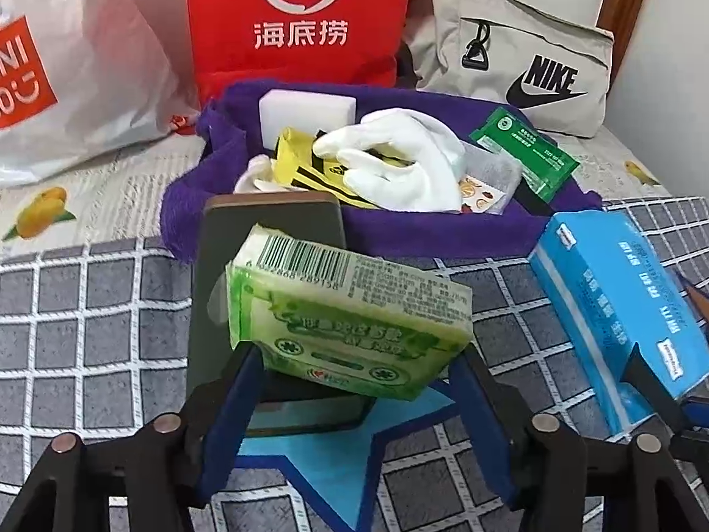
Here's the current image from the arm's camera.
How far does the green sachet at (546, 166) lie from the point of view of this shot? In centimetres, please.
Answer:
33.2 centimetres
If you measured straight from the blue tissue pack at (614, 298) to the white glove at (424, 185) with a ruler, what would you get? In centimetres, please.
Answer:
15.0 centimetres
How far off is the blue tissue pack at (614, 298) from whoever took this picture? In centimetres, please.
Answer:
19.4 centimetres
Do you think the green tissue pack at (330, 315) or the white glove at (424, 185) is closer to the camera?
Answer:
the green tissue pack
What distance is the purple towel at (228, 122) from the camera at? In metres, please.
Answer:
0.283 metres
